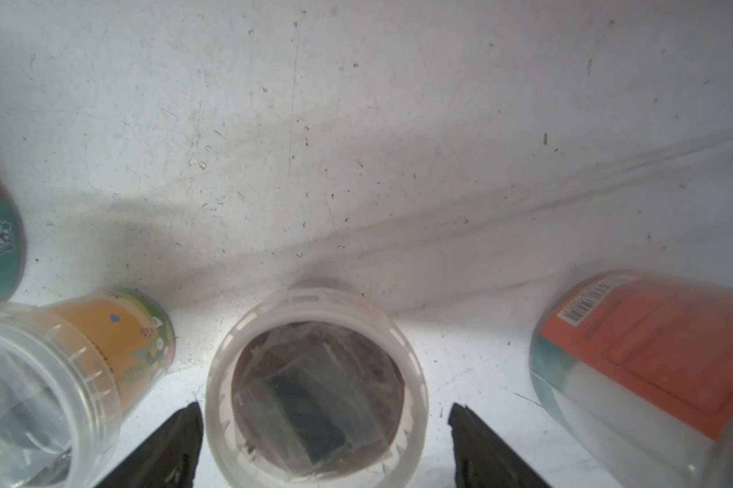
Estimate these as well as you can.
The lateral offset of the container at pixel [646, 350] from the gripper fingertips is 11.4 centimeters to the right.
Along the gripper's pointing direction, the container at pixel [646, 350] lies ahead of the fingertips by 1.8 centimeters.
